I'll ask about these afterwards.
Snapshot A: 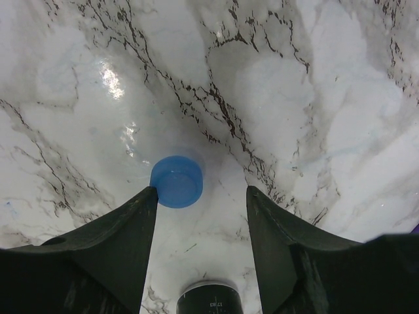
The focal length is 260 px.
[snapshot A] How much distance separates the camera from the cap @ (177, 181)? 150mm.
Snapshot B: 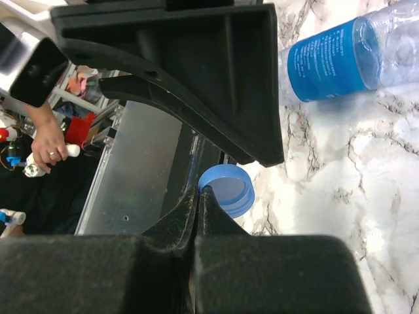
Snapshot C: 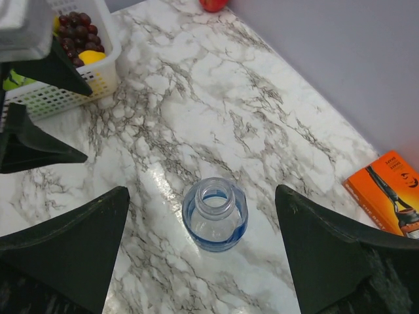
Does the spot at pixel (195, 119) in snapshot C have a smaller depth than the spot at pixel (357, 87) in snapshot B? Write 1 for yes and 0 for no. 0
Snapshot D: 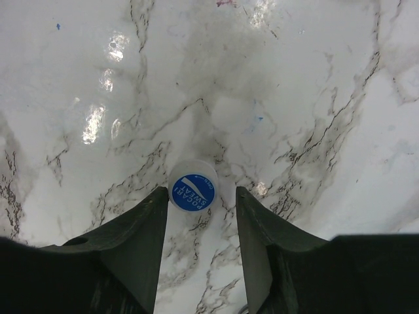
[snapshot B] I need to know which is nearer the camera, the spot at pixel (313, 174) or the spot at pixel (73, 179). The spot at pixel (313, 174).
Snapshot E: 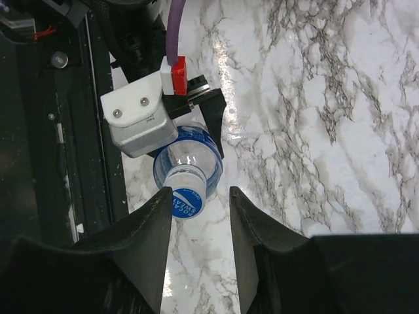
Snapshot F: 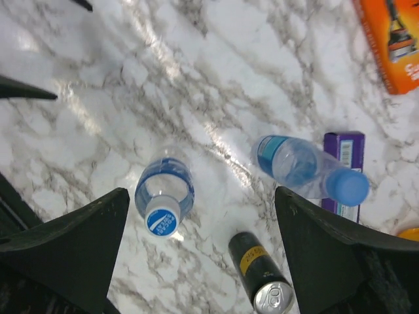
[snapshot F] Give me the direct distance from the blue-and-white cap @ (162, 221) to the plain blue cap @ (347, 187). 164mm.
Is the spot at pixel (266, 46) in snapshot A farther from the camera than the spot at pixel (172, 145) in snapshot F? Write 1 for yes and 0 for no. 0
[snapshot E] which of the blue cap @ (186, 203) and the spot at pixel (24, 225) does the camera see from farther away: The spot at pixel (24, 225).
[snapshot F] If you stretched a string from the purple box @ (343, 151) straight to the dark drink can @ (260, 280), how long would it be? 240mm.
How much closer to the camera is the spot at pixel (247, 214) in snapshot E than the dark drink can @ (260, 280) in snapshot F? 229mm.
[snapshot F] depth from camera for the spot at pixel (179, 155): 419mm.
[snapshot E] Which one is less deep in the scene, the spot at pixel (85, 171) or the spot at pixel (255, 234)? The spot at pixel (255, 234).
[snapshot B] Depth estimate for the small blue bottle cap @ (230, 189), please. 145mm.
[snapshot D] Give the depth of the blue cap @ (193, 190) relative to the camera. 147mm.
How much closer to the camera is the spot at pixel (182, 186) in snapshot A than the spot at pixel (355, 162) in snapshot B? 82mm.
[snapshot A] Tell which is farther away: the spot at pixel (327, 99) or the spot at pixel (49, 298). The spot at pixel (327, 99).
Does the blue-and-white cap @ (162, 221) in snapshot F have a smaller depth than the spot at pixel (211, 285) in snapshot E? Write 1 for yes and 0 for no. 1
